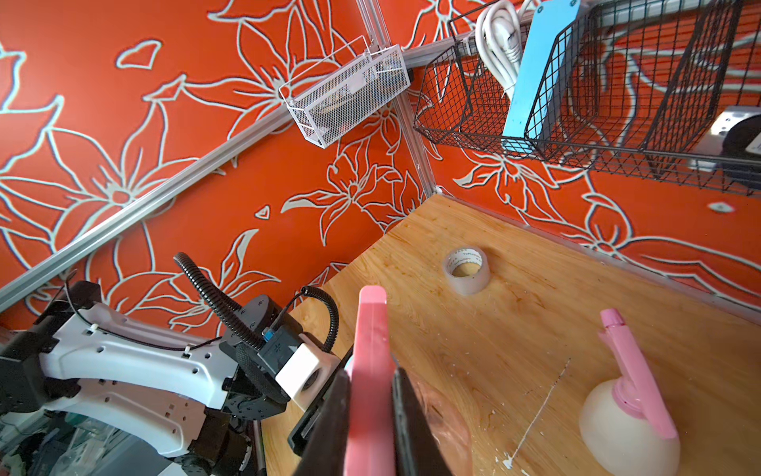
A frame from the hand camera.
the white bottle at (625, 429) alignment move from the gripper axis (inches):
9.6 to the right, 7.4 down
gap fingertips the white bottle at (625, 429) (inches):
12.6
